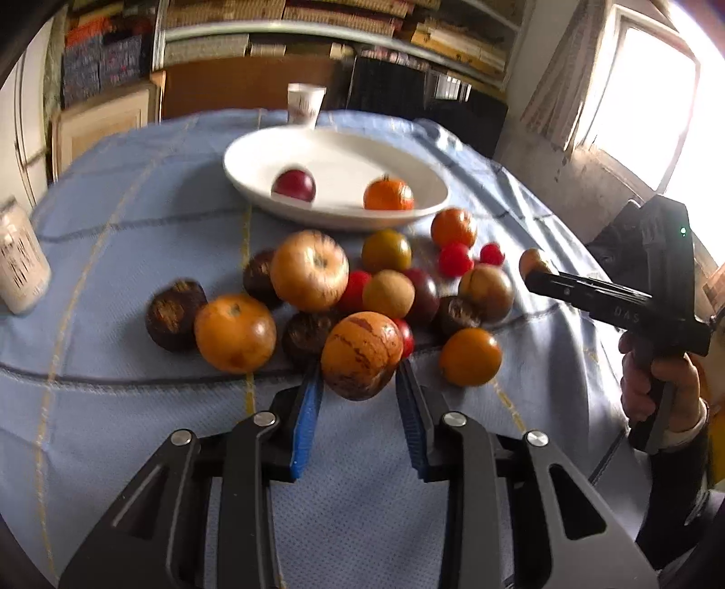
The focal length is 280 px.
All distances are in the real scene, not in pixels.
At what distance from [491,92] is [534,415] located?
1805mm

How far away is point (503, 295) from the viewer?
7.30 inches

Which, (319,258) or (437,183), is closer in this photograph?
(319,258)

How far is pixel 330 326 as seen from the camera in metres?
0.15

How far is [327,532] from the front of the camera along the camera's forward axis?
0.09m

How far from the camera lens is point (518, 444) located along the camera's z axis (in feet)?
0.21

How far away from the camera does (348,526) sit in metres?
0.10

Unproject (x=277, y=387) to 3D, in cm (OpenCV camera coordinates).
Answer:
(-4.5, 4.9, 14.4)

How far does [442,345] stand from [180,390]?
16.9 centimetres

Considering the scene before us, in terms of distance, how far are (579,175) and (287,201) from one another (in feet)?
5.17

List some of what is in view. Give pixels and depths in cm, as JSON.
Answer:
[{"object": "dark brown fruit", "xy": [175, 314], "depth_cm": 13.5}, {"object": "tangerine", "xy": [389, 194], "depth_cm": 23.1}, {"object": "large pale apple", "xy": [309, 271], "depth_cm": 14.4}, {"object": "blue checked tablecloth", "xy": [136, 408], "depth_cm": 11.0}, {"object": "white oval dish", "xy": [335, 154], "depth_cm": 36.0}, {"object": "white paper cup", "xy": [306, 105], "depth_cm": 41.0}]

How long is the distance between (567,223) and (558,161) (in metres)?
0.36

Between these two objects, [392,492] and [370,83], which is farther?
[370,83]

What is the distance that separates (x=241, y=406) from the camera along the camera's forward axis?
131mm

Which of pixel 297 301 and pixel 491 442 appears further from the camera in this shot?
pixel 297 301

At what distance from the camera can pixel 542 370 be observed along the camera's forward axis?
18.7cm

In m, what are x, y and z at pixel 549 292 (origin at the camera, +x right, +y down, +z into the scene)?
(0.150, -0.005, 0.181)

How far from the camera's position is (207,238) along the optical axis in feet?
0.69
